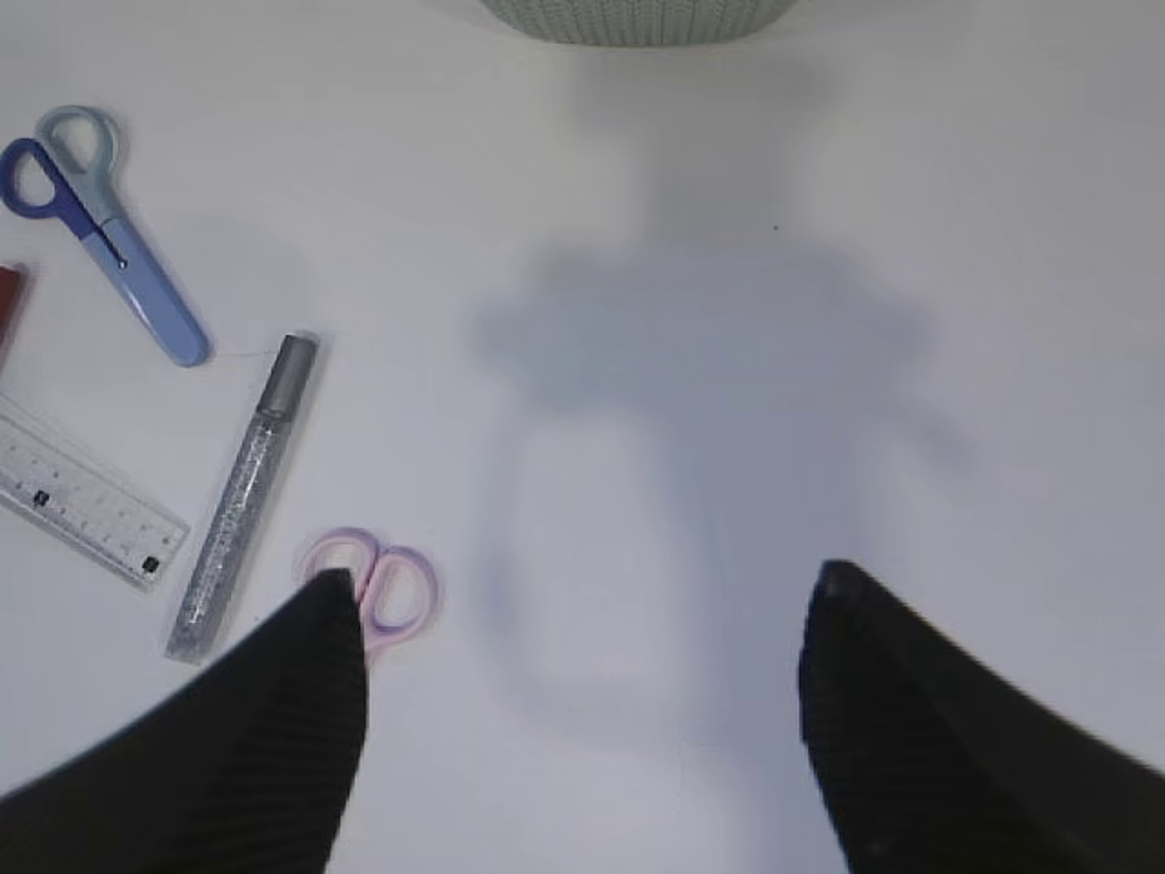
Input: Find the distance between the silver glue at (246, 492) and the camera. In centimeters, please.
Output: 34.4
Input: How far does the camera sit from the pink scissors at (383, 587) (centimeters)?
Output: 34.5
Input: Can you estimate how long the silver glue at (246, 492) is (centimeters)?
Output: 13.2
